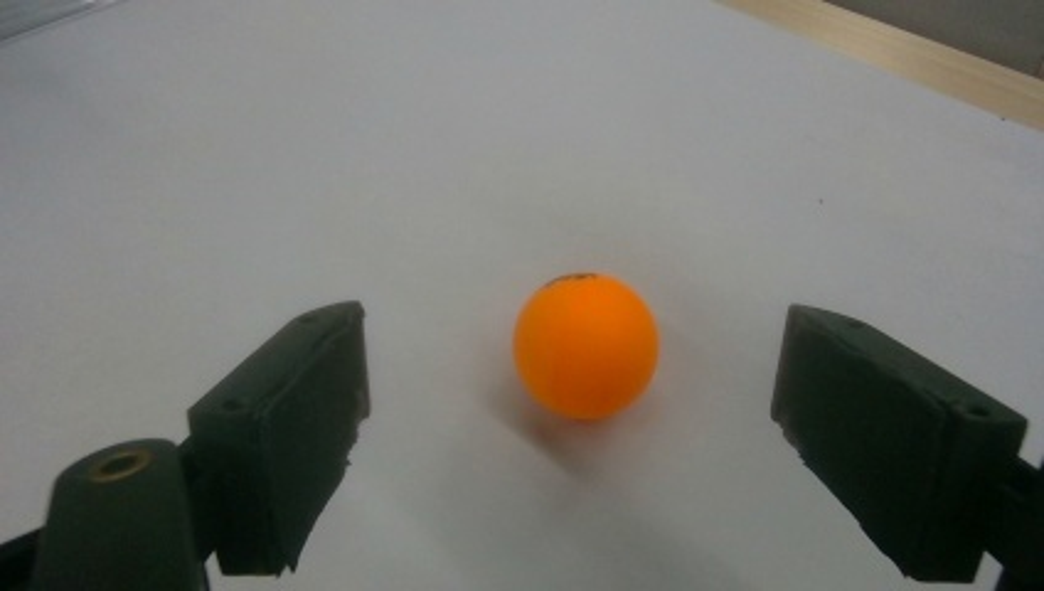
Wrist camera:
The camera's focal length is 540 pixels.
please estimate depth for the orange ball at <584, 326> 13.9cm.
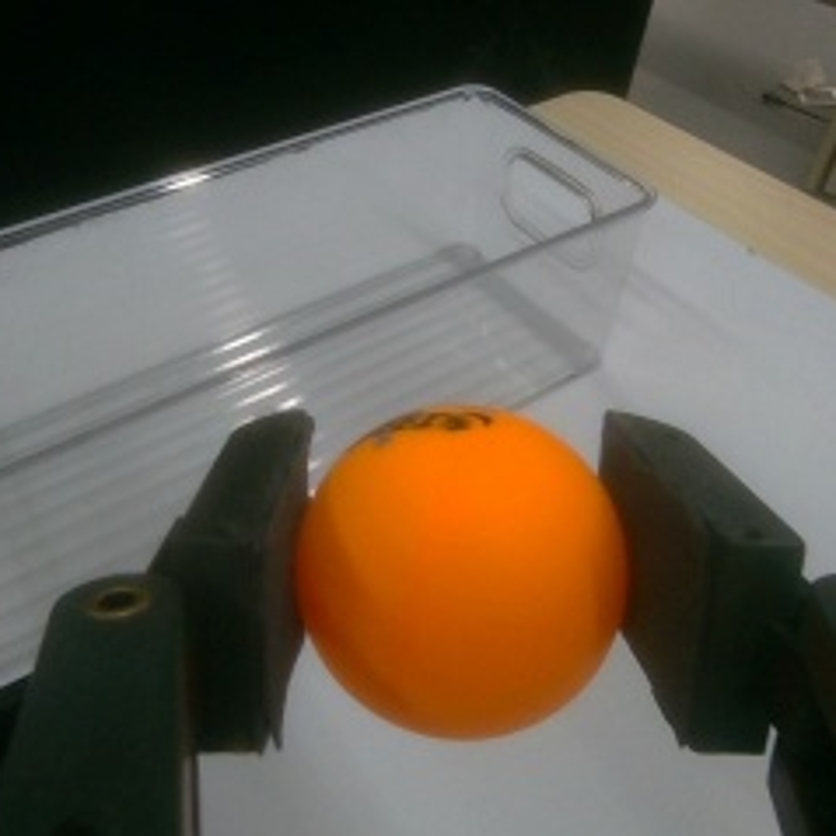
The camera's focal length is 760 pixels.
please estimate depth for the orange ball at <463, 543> 7.3cm.
